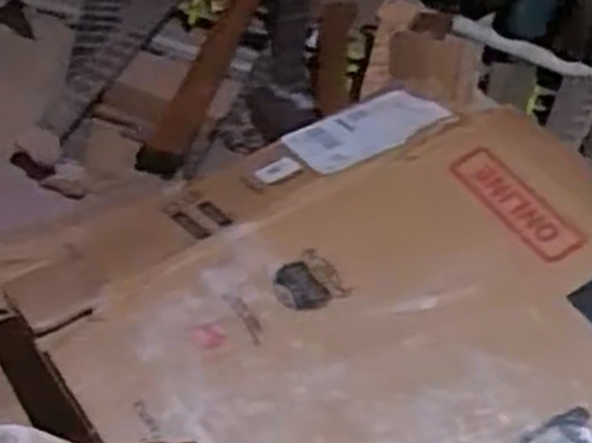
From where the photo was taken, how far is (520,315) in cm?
83.4

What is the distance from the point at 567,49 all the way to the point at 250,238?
0.849 metres

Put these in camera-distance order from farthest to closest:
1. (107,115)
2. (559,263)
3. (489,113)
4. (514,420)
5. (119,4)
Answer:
(119,4)
(107,115)
(489,113)
(559,263)
(514,420)

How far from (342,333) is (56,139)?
0.708 m

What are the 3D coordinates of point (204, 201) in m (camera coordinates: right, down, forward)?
(-0.089, -0.019, 0.921)

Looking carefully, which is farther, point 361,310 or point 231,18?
point 231,18

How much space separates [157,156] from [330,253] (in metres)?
0.598

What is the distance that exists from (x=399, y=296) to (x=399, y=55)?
11.40 inches

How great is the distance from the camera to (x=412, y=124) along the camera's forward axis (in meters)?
0.965

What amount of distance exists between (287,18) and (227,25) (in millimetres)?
94

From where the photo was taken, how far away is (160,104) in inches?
55.51

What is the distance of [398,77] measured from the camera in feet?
3.324

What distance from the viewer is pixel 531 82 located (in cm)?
154.3

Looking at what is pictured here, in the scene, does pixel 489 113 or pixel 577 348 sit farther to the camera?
pixel 489 113

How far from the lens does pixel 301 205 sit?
89.2cm

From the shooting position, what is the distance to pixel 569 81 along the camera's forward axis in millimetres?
1523

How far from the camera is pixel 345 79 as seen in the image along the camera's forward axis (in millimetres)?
1493

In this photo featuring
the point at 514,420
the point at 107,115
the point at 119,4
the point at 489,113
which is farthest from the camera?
the point at 119,4

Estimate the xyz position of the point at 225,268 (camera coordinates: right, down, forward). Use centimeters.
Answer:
(-6.3, 4.2, 84.5)

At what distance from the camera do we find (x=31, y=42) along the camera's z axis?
1452mm

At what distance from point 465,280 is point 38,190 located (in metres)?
0.720

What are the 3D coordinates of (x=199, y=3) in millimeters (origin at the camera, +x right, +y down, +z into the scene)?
(-154, -347, 1510)
